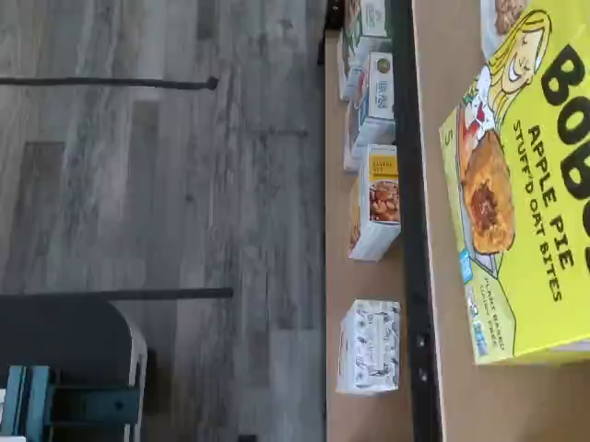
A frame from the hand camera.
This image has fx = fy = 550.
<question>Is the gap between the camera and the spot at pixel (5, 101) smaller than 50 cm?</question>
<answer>no</answer>
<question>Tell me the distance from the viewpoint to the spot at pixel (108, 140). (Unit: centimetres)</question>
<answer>92</answer>
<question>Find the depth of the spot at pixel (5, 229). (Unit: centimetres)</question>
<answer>87</answer>
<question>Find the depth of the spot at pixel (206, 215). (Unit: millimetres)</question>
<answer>884</answer>
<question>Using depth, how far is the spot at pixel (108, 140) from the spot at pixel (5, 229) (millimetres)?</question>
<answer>211</answer>
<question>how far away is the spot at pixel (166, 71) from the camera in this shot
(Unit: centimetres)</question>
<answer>96</answer>
